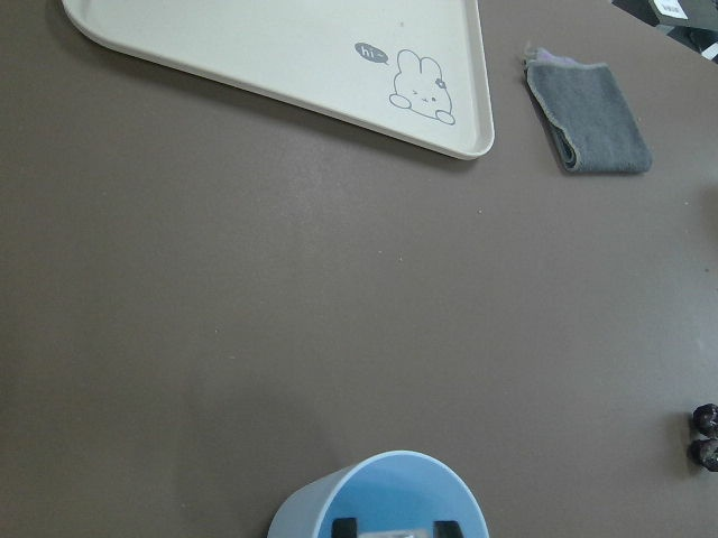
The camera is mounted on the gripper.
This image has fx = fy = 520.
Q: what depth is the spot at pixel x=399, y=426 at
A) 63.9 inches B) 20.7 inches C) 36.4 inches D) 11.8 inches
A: D
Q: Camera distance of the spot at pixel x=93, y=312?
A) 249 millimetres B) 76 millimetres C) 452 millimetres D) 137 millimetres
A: A
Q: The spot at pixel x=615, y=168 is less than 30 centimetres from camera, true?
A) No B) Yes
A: A
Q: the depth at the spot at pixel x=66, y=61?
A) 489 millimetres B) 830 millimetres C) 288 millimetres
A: C
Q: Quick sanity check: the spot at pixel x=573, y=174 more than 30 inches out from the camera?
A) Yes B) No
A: B
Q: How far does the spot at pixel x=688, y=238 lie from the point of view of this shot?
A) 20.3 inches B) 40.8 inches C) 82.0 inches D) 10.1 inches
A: A
